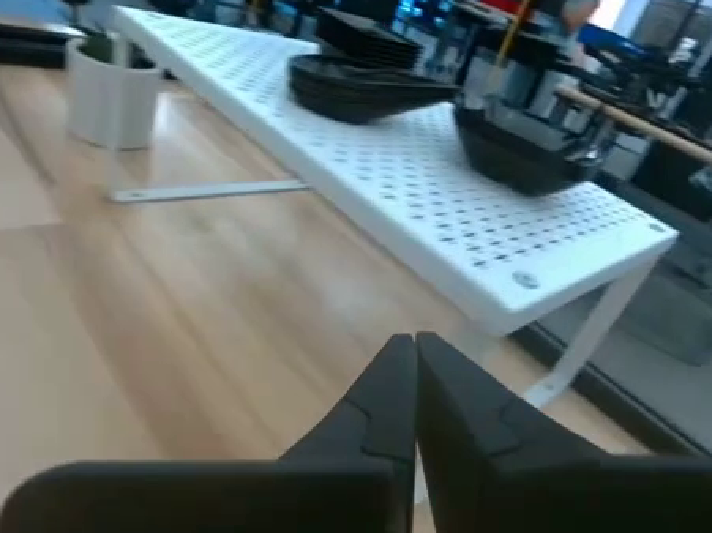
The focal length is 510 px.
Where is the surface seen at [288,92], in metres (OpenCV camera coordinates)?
(-0.038, -0.099, 0.293)

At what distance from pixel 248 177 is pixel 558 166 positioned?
1.082ft

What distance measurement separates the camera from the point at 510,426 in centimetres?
6.5

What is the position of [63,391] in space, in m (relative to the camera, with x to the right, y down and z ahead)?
(-0.140, 0.060, 0.248)

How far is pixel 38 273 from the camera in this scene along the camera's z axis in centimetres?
30.8

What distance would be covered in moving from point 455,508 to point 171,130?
538 mm

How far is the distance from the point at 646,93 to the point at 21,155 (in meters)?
2.745

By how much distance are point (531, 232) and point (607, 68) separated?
2742 mm

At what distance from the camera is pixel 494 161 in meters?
0.262

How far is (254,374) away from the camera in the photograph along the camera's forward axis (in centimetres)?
29.6

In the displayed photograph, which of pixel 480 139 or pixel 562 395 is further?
pixel 562 395

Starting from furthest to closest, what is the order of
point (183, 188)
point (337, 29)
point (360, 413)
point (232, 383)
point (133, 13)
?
point (183, 188)
point (337, 29)
point (133, 13)
point (232, 383)
point (360, 413)

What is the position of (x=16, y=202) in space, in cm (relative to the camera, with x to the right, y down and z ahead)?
(-23.4, -4.4, 35.7)

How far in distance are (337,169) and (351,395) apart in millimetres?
157

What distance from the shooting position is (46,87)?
20.71 inches

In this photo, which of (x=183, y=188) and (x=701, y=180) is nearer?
(x=183, y=188)

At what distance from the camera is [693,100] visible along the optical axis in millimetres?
2929

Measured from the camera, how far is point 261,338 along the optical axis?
1.058 feet

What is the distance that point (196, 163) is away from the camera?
19.39 inches

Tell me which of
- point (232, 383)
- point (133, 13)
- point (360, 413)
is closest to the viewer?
point (360, 413)

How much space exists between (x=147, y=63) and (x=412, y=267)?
15.17 inches

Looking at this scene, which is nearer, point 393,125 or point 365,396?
point 365,396

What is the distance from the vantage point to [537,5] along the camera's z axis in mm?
2421
